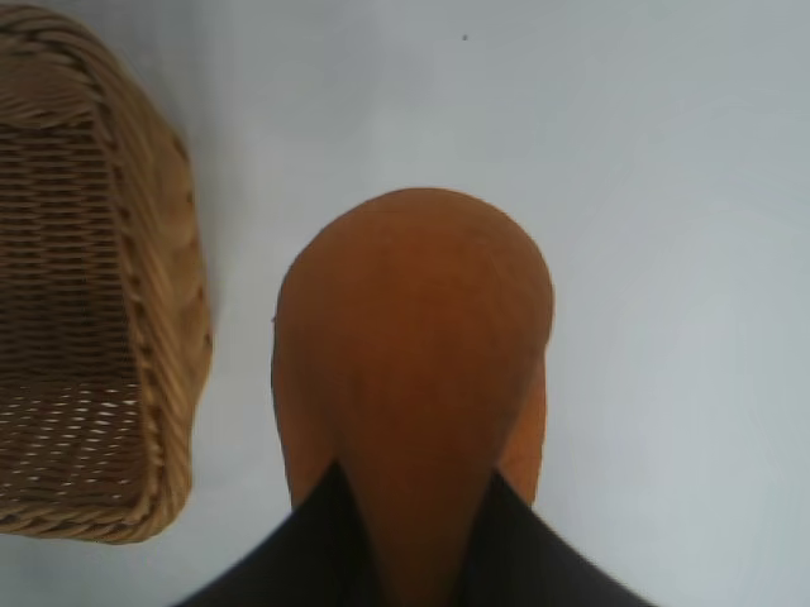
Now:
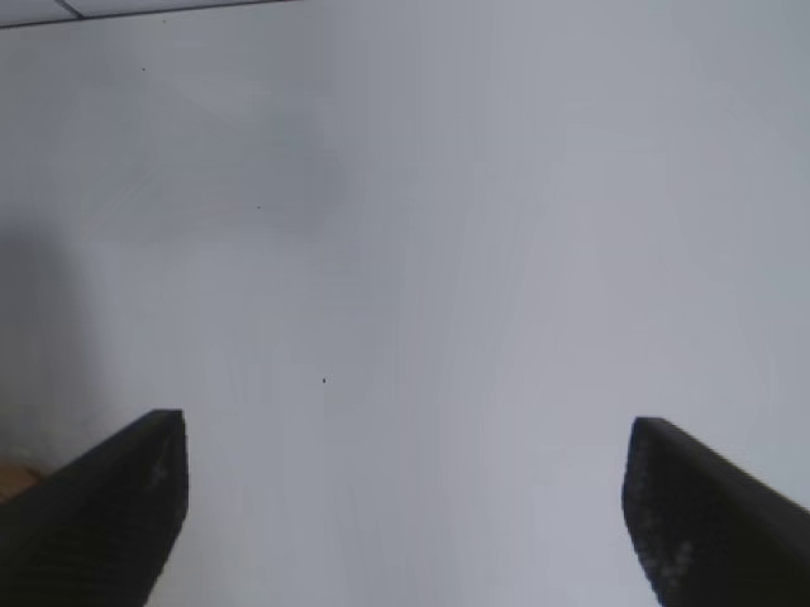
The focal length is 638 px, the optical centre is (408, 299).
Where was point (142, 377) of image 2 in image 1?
[294, 26]
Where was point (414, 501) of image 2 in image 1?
[584, 209]
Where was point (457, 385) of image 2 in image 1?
[661, 74]
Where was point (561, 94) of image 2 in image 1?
out of view
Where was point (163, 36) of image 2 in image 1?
out of view
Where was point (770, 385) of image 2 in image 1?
out of view
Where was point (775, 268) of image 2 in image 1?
out of view
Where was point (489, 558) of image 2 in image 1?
[658, 285]
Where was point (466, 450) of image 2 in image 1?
[656, 158]
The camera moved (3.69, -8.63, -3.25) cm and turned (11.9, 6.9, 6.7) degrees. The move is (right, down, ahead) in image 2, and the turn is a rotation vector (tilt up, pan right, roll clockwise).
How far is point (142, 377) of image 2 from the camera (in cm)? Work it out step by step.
Match in image 1: (294, 26)
Lens distortion: small
Without the rotation = (294, 26) rotated by (-11.9, -6.9, -6.7) degrees = (199, 185)
Shift in y = 185 - 377 = -192 px
Pixels from centre = 185 - 299 = -114 px
Depth = (focal length · move down - pixels from centre · move ahead) / shift = (638 · (-8.63) - (-114) · (-3.25)) / (-192) = (-5505.94 - 370.5) / (-192) = -5876.44 / (-192) = 30.6 cm
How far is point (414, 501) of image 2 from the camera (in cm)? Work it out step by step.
Match in image 1: (584, 209)
Lens distortion: small
Without the rotation = (584, 209) rotated by (-11.9, -6.9, -6.7) degrees = (499, 328)
Shift in y = 328 - 501 = -173 px
Pixels from centre = 328 - 299 = 29 px
Depth = (focal length · move down - pixels from centre · move ahead) / shift = (638 · (-8.63) - 29 · (-3.25)) / (-173) = (-5505.94 - (-94.25)) / (-173) = -5411.69 / (-173) = 31.3 cm
